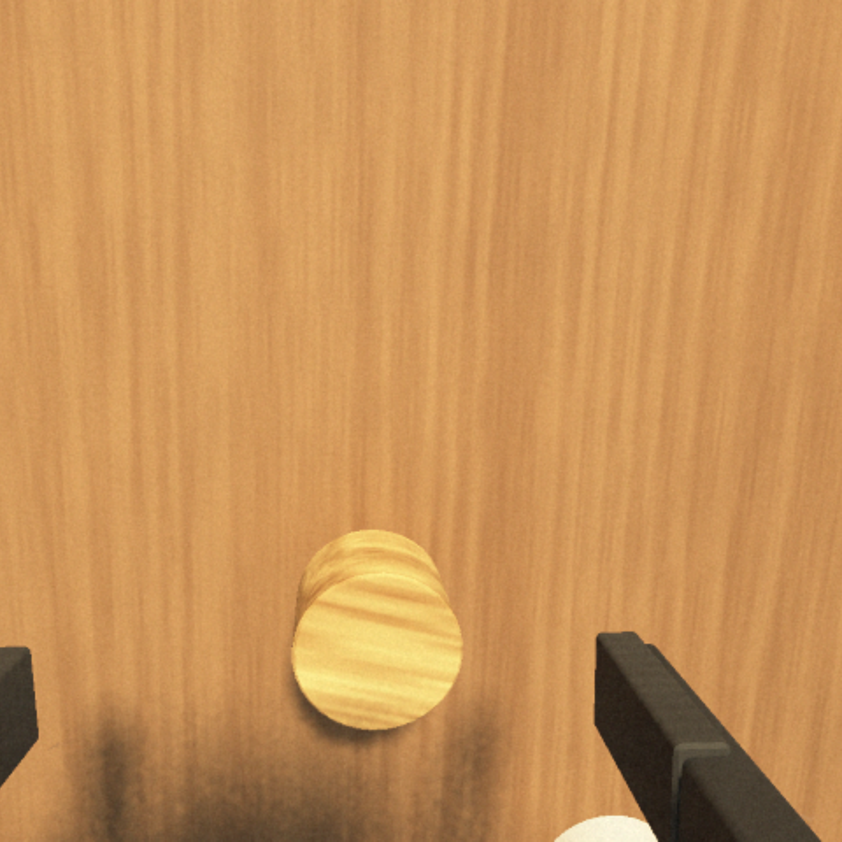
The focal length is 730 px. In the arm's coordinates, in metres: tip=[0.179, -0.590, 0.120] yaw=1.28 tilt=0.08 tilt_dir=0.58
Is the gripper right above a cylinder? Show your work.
Cylinder: pixel (374, 632)
Spot straight below the gripper: (320, 524)
Gap right in the picture ≈ 0.012 m
Gap up in the picture ≈ -0.017 m
Picture right, in the arm's axes = (cos(yaw), sin(yaw)) = (cos(1.28), sin(1.28)) = (0.287, 0.958)
Picture up, in the arm's axes = (-sin(yaw), cos(yaw)) = (-0.958, 0.287)
Move = gap right × picture right + gap up × picture up = 0.012 × (0.287, 0.958) + (-0.017) × (-0.958, 0.287) = (0.020, 0.007) m
Goal = tip + move = (0.179, -0.590) + (0.020, 0.007) = (0.199, -0.583) m
Distance to move = √(0.020² + 0.007²) = 0.021 m
Lined up (within 0.02 m)? 0.021 ≥ 0.02, so no
